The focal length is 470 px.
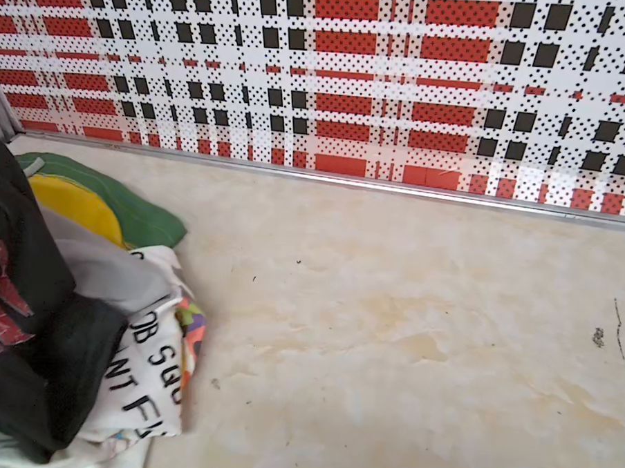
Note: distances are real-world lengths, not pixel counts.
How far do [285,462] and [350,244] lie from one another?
8.90 inches

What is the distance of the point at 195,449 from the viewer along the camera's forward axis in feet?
1.035

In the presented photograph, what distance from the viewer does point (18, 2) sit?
59.1 cm

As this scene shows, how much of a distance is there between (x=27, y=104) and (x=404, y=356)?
2.154 feet

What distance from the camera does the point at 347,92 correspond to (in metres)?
0.562

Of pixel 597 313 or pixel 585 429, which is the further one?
pixel 597 313

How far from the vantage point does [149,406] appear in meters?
0.310

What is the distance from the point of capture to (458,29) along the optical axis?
49.0cm

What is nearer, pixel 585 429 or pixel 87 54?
pixel 585 429

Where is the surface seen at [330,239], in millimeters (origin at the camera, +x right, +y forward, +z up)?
(17, 486, -7)

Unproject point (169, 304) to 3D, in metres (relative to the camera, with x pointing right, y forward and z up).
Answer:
(-0.110, 0.346, -0.051)

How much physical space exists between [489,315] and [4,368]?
36.4 cm

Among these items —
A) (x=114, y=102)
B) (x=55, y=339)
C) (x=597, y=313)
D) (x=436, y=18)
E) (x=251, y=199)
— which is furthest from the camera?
(x=114, y=102)

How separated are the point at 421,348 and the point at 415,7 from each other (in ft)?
1.042

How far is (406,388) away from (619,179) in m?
0.357

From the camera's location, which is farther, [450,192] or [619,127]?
[450,192]

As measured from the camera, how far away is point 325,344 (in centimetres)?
38.6

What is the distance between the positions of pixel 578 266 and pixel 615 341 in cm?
8.3

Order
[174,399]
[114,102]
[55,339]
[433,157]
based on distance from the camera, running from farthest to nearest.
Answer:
[114,102]
[433,157]
[174,399]
[55,339]

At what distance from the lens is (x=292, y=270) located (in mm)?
453

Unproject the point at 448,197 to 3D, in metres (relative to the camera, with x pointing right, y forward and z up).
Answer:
(0.161, 0.575, 0.038)

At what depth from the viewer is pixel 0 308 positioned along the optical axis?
250mm

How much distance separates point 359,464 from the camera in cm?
31.1
